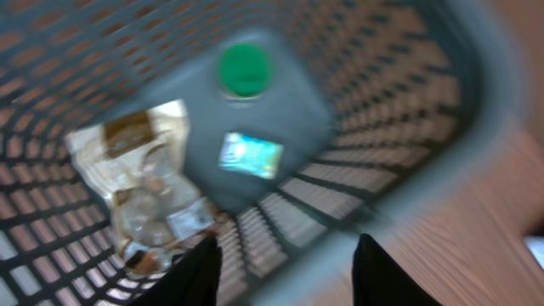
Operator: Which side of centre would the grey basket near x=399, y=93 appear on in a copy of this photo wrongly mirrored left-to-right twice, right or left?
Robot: Right
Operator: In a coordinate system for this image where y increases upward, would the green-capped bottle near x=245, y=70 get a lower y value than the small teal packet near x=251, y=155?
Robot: No
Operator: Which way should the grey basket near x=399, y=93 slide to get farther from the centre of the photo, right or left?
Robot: Right
